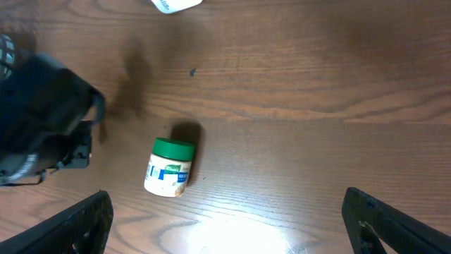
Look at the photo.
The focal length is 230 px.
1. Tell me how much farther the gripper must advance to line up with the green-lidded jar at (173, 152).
Roughly 23.0 cm.
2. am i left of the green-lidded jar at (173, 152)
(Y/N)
N.
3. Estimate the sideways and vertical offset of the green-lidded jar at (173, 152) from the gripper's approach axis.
Left by 7.8 cm; down by 11.0 cm.
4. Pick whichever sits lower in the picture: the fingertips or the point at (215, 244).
The point at (215, 244).
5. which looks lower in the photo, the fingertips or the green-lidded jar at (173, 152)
The fingertips.
